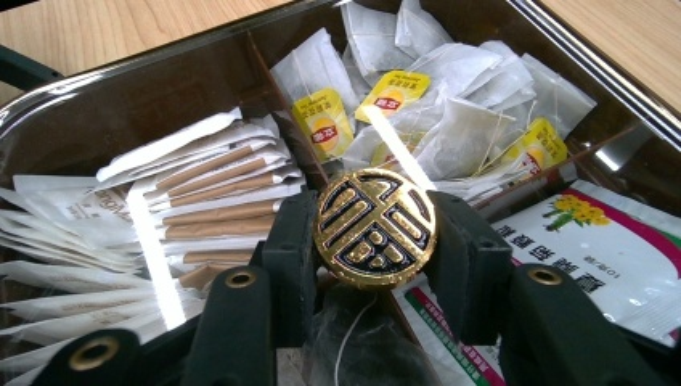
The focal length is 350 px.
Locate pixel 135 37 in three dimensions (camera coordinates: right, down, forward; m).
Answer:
(-0.150, -0.114, 0.254)

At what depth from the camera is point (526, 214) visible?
149mm

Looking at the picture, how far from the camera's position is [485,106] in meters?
0.15

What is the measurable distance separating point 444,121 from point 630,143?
0.08 m

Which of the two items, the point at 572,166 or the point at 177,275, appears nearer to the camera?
the point at 177,275

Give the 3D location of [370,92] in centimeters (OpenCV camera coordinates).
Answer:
(1.5, -5.0, 17.6)

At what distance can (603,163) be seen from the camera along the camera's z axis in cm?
15.2

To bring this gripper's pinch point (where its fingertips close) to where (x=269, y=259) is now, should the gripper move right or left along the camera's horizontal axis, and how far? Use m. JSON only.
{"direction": "left", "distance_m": 0.023}

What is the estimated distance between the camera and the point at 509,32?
0.17 metres

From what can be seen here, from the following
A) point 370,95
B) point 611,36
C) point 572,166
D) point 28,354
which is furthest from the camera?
point 611,36

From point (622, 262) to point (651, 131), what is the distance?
0.06m

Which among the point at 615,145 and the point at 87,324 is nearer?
the point at 87,324

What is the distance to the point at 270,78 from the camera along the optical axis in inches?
6.33

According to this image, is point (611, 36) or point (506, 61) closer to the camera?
point (506, 61)

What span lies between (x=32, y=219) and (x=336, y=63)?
0.469ft

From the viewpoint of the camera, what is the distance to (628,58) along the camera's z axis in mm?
230

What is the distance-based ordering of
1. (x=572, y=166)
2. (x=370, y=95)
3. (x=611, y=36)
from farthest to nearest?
(x=611, y=36), (x=370, y=95), (x=572, y=166)

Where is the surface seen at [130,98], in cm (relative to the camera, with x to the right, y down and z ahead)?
(-10.0, -4.5, 16.5)

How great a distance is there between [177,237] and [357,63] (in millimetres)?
116

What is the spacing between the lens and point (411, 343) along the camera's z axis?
103 millimetres

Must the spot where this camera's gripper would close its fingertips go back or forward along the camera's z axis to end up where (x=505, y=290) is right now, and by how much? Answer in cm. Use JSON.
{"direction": "back", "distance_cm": 4.3}

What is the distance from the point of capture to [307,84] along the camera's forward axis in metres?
0.17

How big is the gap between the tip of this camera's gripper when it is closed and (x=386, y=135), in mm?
40

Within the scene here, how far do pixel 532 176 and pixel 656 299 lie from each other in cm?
5.2

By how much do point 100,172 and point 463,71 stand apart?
16.4 centimetres

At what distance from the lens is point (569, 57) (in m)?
0.15

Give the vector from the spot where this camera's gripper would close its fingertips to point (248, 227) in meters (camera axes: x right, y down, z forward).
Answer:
(-0.043, 0.006, 0.018)
